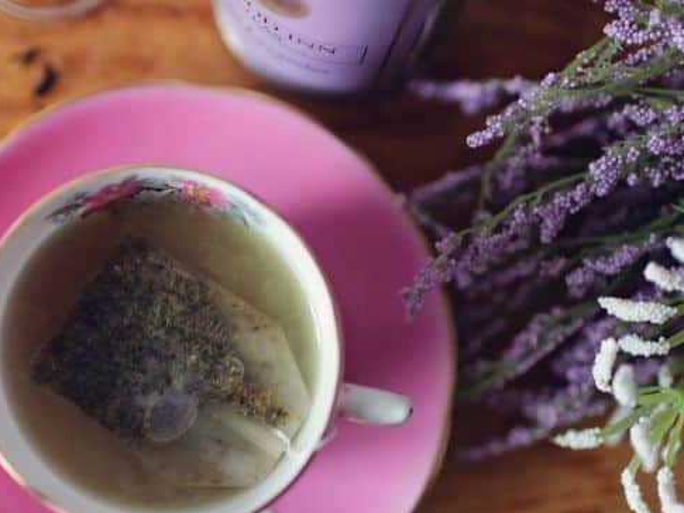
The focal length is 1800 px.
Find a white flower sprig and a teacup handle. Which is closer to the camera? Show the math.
White flower sprig: at (636, 310), depth ≈ 41.2 cm
Teacup handle: at (373, 405), depth ≈ 46.2 cm
Depths: 41.2 < 46.2
Closer to the camera: white flower sprig
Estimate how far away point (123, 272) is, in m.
0.486
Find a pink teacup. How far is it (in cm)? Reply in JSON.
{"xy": [74, 492], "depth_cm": 47.3}
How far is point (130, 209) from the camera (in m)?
0.483
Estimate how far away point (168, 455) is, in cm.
48.4
